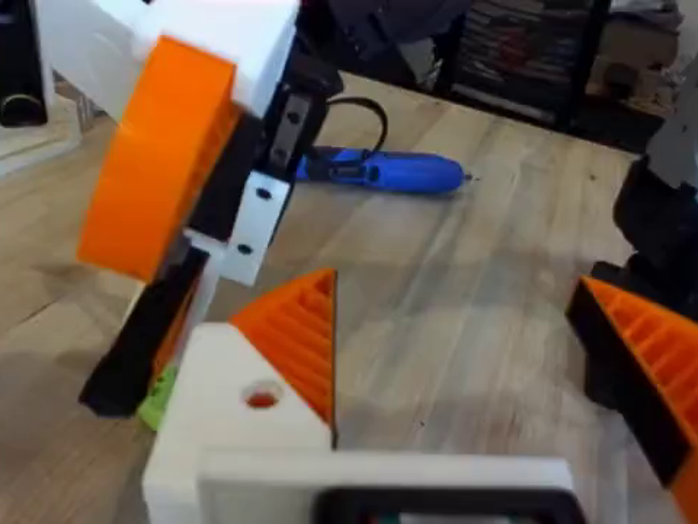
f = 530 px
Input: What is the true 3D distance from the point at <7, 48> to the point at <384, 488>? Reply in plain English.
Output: Estimated: 295 millimeters.
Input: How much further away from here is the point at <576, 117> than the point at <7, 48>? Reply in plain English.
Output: Looks like 1419 millimeters.
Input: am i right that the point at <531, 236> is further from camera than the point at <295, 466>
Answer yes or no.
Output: Yes
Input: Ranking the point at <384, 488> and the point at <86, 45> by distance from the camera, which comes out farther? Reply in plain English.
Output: the point at <86, 45>
